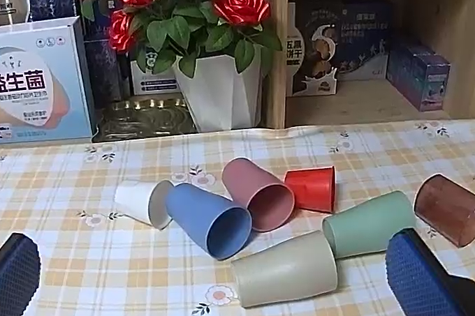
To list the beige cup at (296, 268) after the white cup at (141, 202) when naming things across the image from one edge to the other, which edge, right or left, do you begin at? left
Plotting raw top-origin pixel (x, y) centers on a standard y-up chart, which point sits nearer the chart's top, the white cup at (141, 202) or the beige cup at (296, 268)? the beige cup
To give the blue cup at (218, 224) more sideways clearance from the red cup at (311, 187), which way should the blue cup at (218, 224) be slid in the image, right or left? left
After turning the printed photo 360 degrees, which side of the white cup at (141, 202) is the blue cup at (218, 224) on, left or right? right
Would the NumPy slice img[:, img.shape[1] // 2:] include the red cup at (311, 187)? yes
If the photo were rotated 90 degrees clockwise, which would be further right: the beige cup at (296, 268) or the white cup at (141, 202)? the white cup
